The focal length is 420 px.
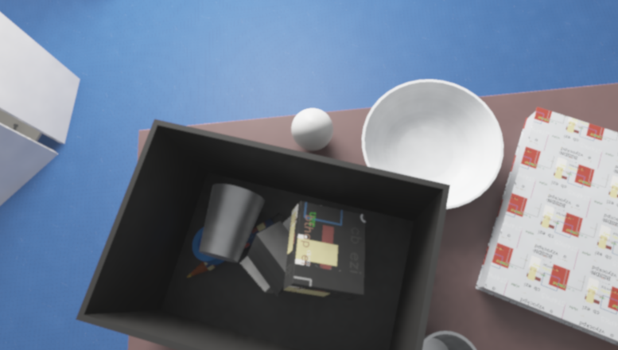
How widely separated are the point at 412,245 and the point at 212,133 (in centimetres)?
27.1

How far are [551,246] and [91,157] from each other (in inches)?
60.34

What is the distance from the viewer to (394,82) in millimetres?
1549

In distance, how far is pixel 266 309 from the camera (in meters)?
0.53

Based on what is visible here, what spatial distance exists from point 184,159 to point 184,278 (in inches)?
6.27

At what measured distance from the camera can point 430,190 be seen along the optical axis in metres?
0.40

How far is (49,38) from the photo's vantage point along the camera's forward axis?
1721 mm

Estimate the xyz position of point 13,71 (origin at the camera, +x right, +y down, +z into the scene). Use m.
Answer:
(-0.932, -0.325, 1.326)

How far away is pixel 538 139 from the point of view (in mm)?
531

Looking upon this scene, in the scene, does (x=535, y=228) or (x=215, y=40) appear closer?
(x=535, y=228)

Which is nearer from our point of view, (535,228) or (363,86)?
(535,228)

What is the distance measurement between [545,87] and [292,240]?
1441 mm

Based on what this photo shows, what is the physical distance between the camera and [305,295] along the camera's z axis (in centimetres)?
52.8

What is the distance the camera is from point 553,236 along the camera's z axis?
0.49 meters

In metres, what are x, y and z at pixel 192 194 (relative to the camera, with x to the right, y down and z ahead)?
(-0.153, 0.026, 0.552)

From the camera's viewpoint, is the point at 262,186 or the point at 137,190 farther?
the point at 262,186

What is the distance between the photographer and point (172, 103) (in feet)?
5.23
